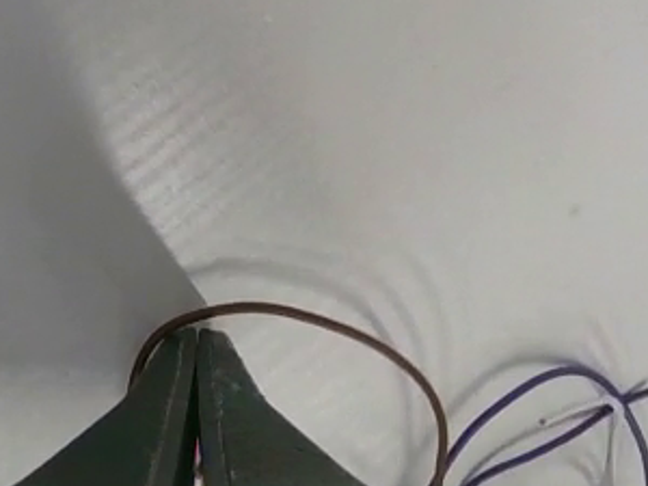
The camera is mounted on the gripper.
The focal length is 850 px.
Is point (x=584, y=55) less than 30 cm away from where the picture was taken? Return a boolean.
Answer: True
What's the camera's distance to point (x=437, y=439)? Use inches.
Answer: 7.4 in.
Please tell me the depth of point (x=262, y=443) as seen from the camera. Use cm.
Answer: 9.1 cm.
